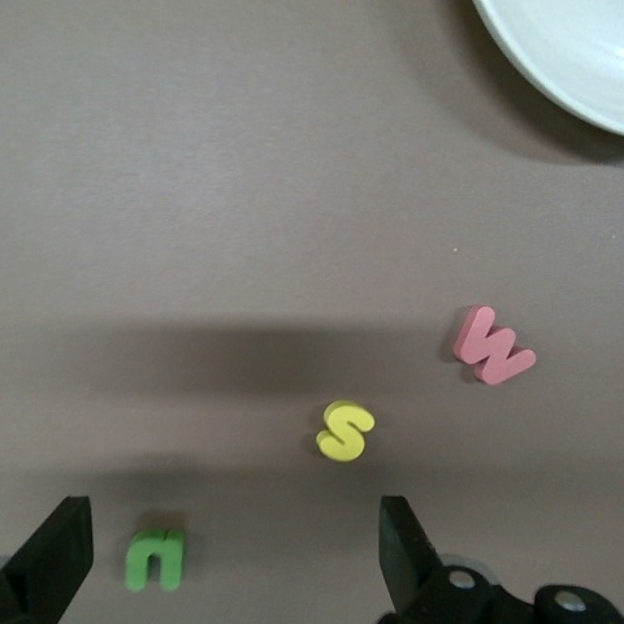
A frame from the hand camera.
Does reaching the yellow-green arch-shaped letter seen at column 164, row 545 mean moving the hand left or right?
My answer: left.
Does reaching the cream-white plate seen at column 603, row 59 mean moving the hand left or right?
My answer: right.
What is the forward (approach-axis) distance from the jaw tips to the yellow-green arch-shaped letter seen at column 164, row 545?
Looks like 4.5 cm.
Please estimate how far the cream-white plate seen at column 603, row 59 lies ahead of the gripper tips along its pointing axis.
About 5.3 cm.
